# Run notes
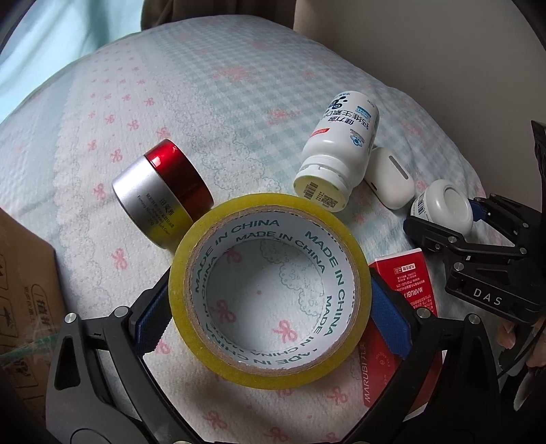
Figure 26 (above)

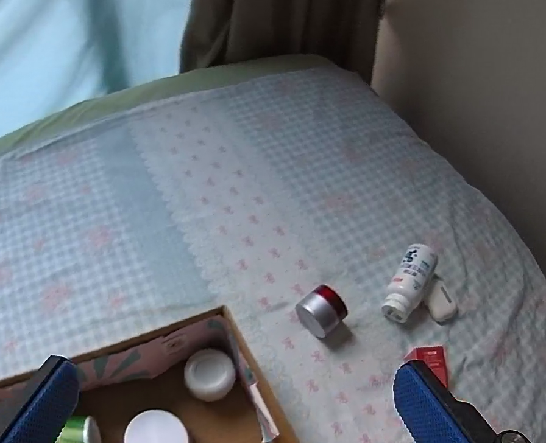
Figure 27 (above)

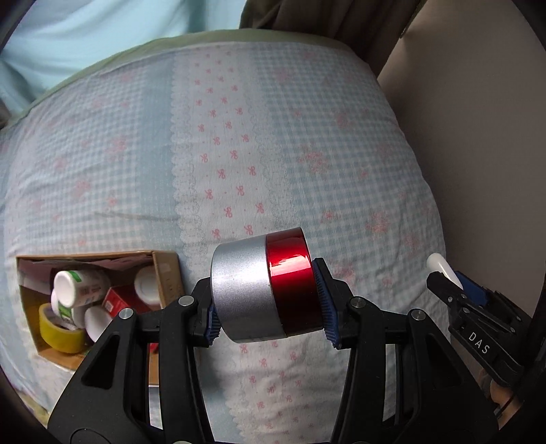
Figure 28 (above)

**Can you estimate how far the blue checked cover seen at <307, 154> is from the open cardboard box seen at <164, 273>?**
286mm.

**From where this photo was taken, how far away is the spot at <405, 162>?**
394mm.

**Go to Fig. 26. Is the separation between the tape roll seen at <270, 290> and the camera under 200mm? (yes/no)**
Yes.

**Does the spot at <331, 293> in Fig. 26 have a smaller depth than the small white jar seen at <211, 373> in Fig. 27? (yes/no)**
Yes.

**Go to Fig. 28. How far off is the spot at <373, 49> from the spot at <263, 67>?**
434mm.

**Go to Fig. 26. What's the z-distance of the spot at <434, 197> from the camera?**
124mm.

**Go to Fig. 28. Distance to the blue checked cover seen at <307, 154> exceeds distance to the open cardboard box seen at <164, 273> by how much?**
145mm.

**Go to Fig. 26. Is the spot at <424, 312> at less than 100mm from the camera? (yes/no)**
Yes.

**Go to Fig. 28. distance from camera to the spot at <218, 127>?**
335mm.

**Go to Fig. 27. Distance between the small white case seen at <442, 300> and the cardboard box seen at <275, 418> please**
298mm.

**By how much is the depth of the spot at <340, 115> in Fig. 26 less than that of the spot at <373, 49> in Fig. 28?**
350mm.

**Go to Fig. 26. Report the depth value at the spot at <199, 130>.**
167mm.

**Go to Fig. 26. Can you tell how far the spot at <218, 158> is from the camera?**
157mm.

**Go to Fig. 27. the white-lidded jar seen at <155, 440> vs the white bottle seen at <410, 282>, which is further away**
The white bottle.

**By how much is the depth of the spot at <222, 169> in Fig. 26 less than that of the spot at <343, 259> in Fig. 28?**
168mm.

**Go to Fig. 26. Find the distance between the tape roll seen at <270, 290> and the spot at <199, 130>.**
141mm.

